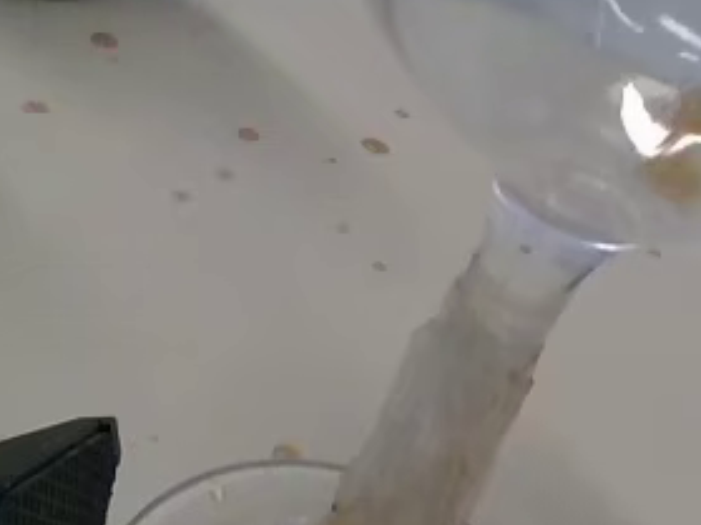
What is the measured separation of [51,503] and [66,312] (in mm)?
91

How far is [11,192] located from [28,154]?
0.015 metres

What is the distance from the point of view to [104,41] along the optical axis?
250mm

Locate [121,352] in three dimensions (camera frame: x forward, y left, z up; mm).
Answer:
(164, 38, -15)

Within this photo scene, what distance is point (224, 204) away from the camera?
20.9cm

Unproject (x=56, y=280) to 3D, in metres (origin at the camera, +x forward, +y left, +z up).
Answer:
(0.175, 0.052, -0.003)

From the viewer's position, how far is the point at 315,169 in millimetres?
231

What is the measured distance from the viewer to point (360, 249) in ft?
0.685

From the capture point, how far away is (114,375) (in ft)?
0.523

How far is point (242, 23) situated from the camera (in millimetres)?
280

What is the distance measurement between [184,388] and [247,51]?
0.433ft

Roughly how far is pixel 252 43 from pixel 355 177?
0.061m

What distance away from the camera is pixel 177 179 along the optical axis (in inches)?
8.32

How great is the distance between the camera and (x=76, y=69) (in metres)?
0.236

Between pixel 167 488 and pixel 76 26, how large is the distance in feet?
0.485

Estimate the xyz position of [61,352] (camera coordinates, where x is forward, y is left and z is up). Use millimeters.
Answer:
(161, 47, -15)

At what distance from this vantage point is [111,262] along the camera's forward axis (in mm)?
183

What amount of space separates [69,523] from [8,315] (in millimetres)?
85
